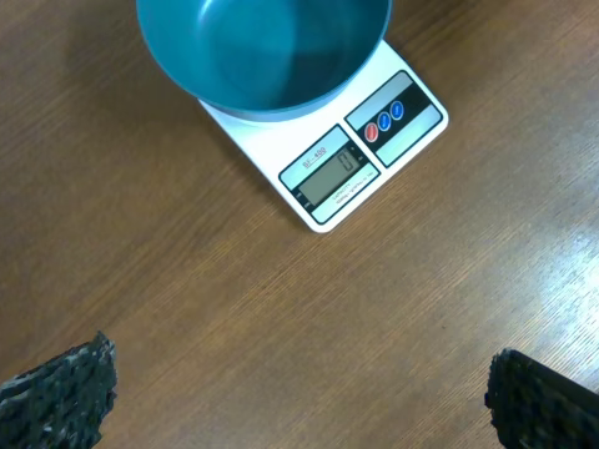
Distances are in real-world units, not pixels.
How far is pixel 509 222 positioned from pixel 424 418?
0.179 m

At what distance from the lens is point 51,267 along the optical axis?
1.155 feet

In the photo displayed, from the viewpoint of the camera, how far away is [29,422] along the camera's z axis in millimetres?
68

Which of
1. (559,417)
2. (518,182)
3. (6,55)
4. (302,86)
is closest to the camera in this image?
(559,417)

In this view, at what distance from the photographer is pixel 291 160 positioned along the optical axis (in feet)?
1.094

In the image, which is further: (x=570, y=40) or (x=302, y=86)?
(x=570, y=40)

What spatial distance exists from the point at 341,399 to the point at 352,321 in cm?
6.4

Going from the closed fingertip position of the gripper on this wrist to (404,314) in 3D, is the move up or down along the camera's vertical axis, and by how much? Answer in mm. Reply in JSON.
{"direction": "down", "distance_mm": 42}

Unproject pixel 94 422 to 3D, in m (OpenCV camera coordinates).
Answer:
(-0.044, 0.043, 0.088)

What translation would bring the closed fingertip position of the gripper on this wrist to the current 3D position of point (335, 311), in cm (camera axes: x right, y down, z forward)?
(2.9, 3.9, 24.4)

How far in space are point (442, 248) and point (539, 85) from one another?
0.175 metres

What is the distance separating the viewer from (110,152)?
0.363m

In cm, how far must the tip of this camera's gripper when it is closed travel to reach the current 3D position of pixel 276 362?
25.5

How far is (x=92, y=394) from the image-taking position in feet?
0.286

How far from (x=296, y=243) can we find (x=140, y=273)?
0.136 metres

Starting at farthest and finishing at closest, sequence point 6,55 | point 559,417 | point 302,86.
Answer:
1. point 6,55
2. point 302,86
3. point 559,417

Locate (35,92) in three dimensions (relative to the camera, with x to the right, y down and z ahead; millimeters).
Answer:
(-240, -120, 372)

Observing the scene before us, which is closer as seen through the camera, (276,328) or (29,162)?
(276,328)

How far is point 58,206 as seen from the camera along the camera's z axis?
358mm

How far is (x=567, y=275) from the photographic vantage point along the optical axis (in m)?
0.337

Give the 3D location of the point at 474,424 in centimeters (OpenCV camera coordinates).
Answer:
(14.3, 16.4, 32.5)

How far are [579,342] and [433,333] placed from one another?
123 millimetres

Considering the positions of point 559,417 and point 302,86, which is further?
point 302,86

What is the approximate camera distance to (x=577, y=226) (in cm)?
34.1

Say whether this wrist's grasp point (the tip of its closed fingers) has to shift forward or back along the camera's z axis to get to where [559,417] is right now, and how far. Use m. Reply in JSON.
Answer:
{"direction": "back", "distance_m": 0.022}

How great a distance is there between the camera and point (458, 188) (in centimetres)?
34.8

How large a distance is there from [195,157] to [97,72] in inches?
4.84
